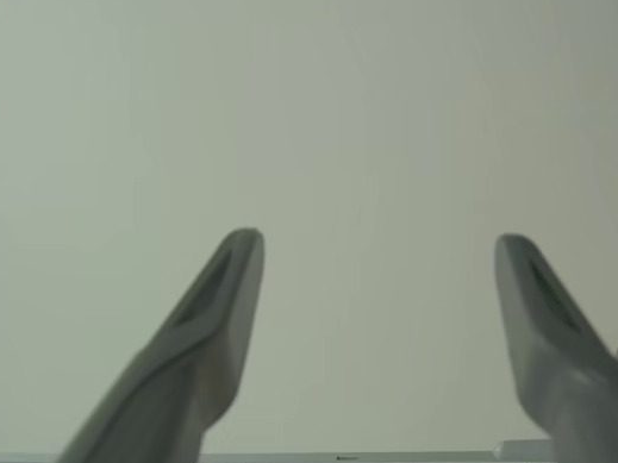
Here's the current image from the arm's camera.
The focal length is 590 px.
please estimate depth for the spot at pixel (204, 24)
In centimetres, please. 64.8 cm
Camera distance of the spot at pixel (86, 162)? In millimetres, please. 739 mm
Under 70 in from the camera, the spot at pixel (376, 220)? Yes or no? Yes
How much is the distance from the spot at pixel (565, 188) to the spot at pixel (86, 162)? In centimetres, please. 59.7 cm
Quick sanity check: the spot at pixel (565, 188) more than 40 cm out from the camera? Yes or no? Yes
